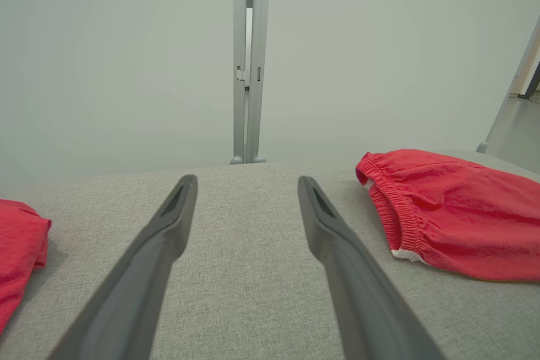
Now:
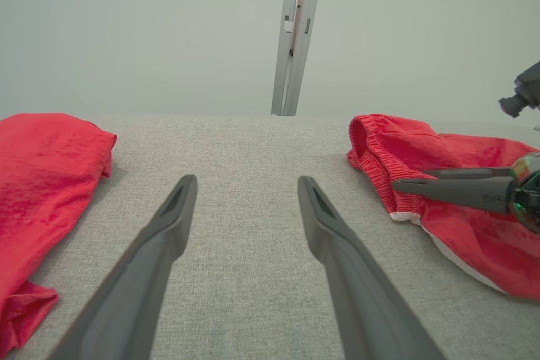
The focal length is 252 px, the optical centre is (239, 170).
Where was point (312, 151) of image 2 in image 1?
[267, 207]
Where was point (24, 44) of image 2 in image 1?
out of view
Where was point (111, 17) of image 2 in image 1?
[62, 76]
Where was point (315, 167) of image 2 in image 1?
[269, 226]
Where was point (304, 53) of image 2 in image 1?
[259, 101]
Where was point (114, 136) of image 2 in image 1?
[48, 221]
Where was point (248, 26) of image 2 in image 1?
[201, 78]
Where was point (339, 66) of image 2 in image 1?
[292, 108]
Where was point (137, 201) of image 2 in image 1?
[76, 293]
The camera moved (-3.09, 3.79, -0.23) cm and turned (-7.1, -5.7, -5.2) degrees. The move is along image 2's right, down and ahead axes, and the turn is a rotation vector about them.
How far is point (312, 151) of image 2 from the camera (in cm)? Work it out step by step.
Same point in image 1: (267, 207)
Lens distortion: small
With the camera's turn undone = (267, 207) rotated by (7.1, 5.7, 5.2) degrees = (290, 179)
Parallax in y = 179 − 151 = 28 px
Pixels from centre = 179 − 170 = 9 px
Depth = (focal length × move down − pixels from centre × move ahead) / parallax = (252 × 3.79 − 9 × (-0.23)) / 28 = (955.08 − (-2.07)) / 28 = 957.15 / 28 = 34.2 cm
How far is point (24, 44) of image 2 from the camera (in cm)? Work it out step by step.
Same point in image 1: out of view, so can't triangulate
Estimated depth ≈ 60.7 cm
